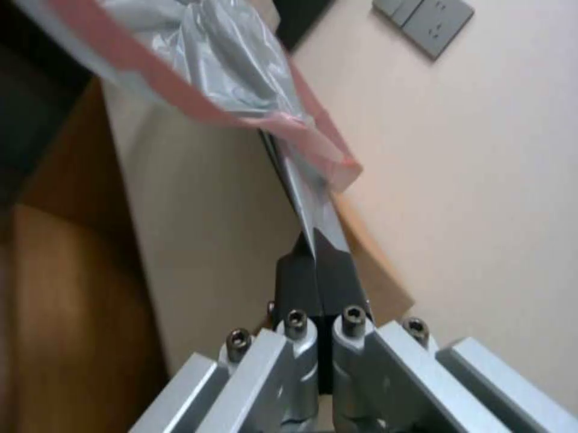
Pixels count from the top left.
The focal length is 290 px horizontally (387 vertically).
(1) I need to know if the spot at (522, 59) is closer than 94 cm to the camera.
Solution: yes
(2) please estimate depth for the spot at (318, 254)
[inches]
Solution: about 4.9 in
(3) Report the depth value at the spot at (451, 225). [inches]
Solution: about 17.8 in
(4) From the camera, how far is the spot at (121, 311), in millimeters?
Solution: about 492 mm
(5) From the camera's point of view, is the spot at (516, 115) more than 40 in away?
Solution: no
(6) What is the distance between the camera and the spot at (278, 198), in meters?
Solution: about 0.212 m
